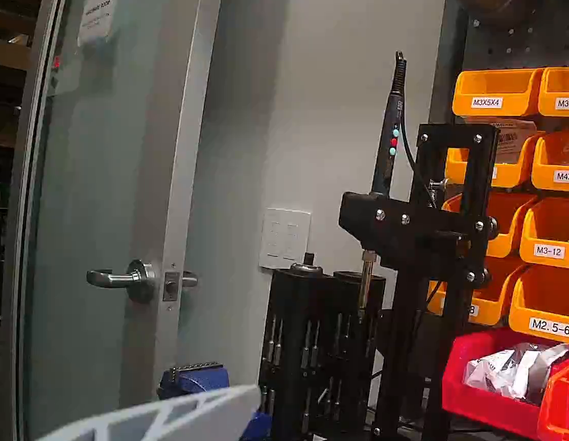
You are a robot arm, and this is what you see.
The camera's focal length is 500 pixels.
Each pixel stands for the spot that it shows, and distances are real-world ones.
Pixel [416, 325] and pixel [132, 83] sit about 99.5 centimeters from each other.
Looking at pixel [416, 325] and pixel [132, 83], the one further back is pixel [132, 83].
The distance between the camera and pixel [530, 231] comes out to 46.7 centimeters.
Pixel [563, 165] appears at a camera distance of 44.5 centimeters.
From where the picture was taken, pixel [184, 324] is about 117.9 centimeters away.
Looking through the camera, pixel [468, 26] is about 61.6 centimeters away.
